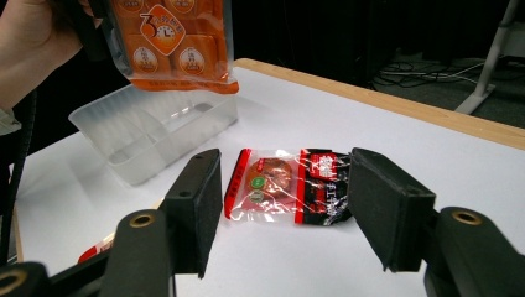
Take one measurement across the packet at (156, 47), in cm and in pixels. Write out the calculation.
Physical size ≈ 17.5 cm
Edge pixels: (109, 47), (232, 47)
Size in pixels = 232 − 109 = 123 px
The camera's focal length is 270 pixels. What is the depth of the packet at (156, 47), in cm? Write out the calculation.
Distance from the camera = focal length × physical size / size in pixels = 270 × 17.5 / 123 = 38.4 cm
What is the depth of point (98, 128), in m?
0.443
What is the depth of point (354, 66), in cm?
167.4
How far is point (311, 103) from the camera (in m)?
0.483
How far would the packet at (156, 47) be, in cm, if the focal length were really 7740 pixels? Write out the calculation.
Distance from the camera = focal length × physical size / size in pixels = 7740 × 17.5 / 123 = 1101.2 cm
